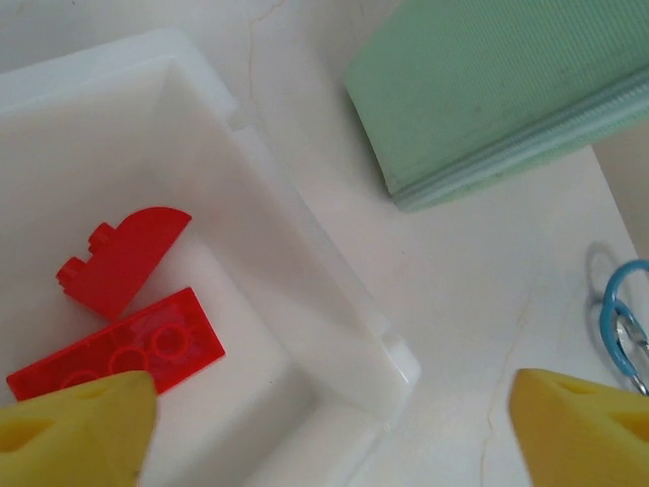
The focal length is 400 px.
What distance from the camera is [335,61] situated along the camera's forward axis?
258 millimetres

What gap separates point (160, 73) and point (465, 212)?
222 millimetres

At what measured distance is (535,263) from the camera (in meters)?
0.314

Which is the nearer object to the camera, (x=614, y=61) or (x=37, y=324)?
(x=614, y=61)

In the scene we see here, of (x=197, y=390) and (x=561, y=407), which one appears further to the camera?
(x=197, y=390)

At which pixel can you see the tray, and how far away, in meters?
(304, 289), 0.156 meters

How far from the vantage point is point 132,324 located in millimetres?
144

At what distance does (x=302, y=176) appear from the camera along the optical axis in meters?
0.228

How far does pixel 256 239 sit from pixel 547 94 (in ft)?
0.397

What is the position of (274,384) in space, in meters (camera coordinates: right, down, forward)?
(-0.024, 0.068, 0.192)

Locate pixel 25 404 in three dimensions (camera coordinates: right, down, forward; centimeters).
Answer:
(-5.7, 3.1, 7.5)

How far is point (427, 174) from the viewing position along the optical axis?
0.200 metres

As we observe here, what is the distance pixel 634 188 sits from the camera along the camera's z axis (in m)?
0.423

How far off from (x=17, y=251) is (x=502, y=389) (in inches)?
11.05

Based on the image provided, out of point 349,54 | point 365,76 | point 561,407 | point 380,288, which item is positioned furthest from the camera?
point 349,54

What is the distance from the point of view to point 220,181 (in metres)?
0.152

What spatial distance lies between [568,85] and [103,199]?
0.600ft

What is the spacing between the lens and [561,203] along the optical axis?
351 millimetres
